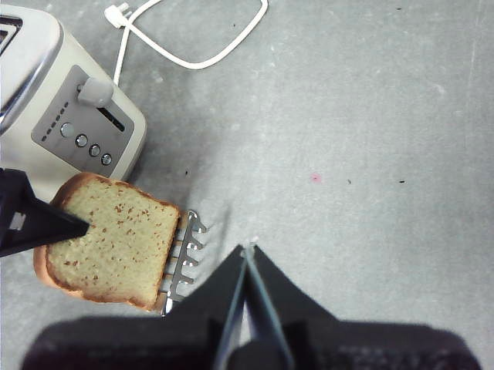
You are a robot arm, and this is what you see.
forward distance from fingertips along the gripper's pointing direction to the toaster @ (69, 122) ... 8 inches
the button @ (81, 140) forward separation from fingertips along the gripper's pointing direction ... 9 inches
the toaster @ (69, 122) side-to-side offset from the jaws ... left: 7 inches
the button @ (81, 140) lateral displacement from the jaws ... left: 7 inches
